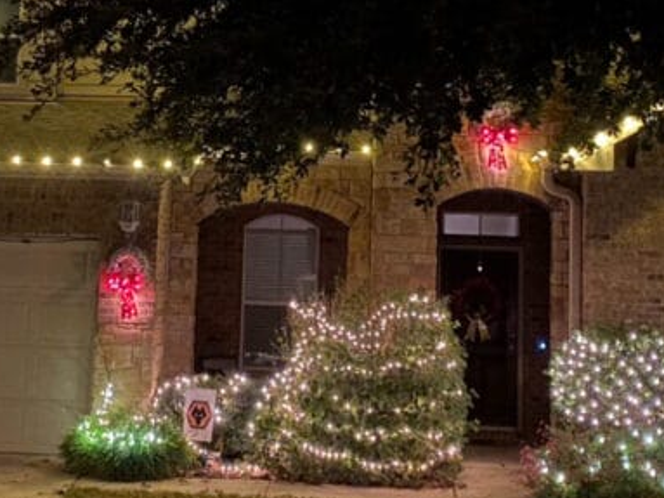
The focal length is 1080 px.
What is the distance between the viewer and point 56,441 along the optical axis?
10824mm

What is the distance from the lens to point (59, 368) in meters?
10.9

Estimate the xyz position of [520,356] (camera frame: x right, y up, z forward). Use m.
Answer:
(2.20, -1.26, 12.63)

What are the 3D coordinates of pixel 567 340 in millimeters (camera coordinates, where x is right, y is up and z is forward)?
(2368, -930, 10900)

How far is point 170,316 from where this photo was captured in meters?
11.6

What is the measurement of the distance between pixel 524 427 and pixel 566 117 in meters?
3.60

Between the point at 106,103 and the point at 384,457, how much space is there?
17.4ft

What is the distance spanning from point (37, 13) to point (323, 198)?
549cm

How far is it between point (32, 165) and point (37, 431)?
8.89 feet

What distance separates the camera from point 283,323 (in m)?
12.8

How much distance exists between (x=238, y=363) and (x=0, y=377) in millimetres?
2928

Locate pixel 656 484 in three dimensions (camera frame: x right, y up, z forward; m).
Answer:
(2.56, -1.87, 8.56)

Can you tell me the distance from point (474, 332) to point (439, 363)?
2665 millimetres

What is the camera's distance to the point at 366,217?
1181cm

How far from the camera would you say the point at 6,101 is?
12.1 meters

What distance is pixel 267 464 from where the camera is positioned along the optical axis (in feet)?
32.7

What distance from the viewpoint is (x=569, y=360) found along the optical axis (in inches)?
410

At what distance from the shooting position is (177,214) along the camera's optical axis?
1167 cm
